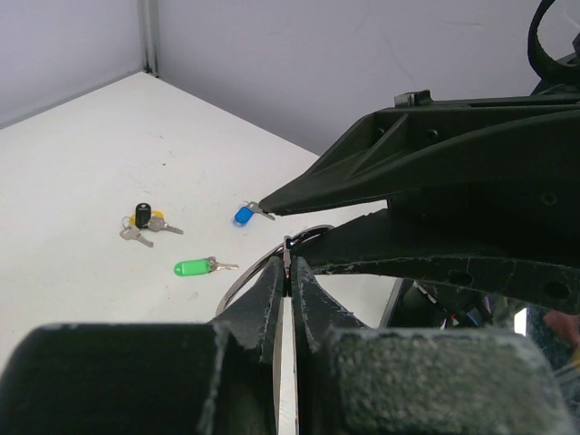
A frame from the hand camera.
Query: Is the surface at (362,73) set back farther from the camera than the surface at (72,182)? Yes or no?
Result: yes
Query: what's the real distance the surface at (362,73) to the surface at (177,192)
Result: 39.3 cm
Query: Along the viewing direction, how far away is the surface at (177,192)?
Result: 59.1 cm
Query: Any idea how far the surface at (72,182) is from the surface at (401,22)?
Result: 58.7 cm
Query: depth from camera for the surface at (111,308)
Result: 43.7 cm
